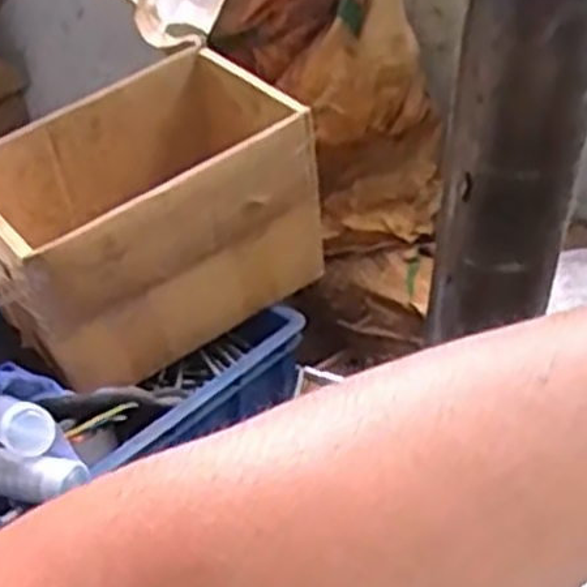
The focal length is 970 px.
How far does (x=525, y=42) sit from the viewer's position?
444mm

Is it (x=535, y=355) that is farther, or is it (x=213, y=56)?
(x=213, y=56)

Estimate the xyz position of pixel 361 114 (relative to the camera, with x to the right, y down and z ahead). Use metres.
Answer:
(0.075, -0.197, 1.130)

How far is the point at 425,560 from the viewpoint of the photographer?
228 millimetres

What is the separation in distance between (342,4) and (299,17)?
7.0 cm

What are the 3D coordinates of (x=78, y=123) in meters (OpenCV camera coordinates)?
(-0.221, -0.172, 1.017)

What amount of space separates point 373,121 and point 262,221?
0.771 feet

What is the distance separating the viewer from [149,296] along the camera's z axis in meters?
0.944

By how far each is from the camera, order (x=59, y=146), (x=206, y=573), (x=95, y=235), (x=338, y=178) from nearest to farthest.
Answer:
(x=206, y=573)
(x=95, y=235)
(x=59, y=146)
(x=338, y=178)

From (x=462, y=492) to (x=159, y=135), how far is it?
3.013 ft

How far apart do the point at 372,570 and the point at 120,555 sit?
5.9 centimetres

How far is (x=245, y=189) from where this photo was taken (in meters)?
0.948

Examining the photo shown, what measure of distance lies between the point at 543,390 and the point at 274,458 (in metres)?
0.080

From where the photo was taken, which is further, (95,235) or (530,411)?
(95,235)

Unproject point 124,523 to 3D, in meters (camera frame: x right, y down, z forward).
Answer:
(-0.038, 0.051, 0.211)

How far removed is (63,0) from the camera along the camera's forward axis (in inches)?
66.02

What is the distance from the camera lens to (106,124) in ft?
3.477

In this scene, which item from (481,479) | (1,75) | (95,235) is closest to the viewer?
(481,479)

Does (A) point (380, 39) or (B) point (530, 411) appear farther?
(A) point (380, 39)

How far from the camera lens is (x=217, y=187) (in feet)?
3.021

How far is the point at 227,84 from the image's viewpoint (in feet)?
3.515

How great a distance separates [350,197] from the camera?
1.224 meters

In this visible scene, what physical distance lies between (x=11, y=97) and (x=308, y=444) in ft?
5.435
